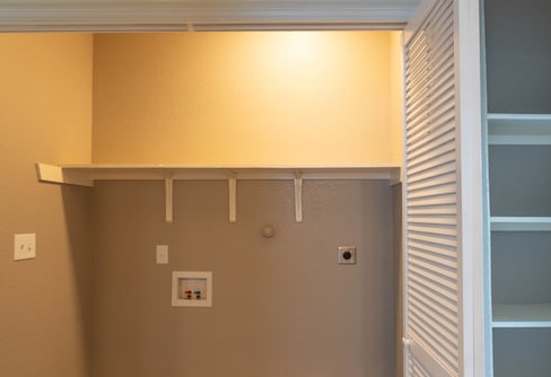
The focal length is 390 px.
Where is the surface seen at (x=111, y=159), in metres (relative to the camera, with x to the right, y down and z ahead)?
(-1.08, -0.19, 2.66)

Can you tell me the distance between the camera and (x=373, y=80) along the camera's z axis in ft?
8.40

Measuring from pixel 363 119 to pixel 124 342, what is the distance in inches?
83.8

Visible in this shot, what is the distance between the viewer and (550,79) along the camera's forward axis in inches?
62.4

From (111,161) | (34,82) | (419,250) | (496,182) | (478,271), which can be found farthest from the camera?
(111,161)

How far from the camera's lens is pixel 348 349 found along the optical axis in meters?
2.43

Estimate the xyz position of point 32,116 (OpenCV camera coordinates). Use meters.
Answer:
(-1.26, -0.37, 2.13)

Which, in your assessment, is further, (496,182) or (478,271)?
(496,182)

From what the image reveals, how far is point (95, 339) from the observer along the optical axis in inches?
101

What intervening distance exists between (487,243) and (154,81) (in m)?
2.34

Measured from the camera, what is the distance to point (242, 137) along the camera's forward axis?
2616 millimetres

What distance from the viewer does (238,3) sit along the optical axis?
1.42 metres

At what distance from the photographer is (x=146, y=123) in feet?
8.75

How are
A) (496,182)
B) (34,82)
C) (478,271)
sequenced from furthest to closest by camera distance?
1. (34,82)
2. (496,182)
3. (478,271)

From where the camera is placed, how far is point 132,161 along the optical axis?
265 centimetres

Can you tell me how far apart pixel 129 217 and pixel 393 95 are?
6.14 ft

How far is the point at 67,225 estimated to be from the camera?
2.38 metres

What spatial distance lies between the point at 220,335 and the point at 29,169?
1.45 metres

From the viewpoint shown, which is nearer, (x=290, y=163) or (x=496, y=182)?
(x=496, y=182)

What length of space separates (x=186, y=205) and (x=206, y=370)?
107 centimetres

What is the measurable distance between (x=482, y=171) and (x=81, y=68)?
8.20ft

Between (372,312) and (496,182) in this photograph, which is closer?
(496,182)

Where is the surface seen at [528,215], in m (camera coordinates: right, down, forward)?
(1.04, 0.11, 1.54)
